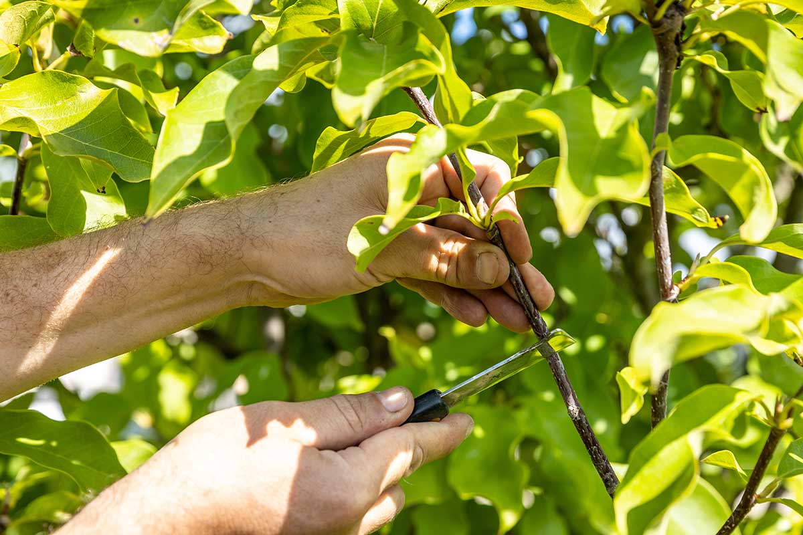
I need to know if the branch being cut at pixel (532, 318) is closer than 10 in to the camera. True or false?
false
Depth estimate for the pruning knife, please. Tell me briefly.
Roughly 27.3 in from the viewpoint.
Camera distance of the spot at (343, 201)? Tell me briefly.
Roughly 27.5 in.
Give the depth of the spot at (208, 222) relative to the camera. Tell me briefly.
Depth: 29.3 in.
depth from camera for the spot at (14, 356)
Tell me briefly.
Around 28.8 in.
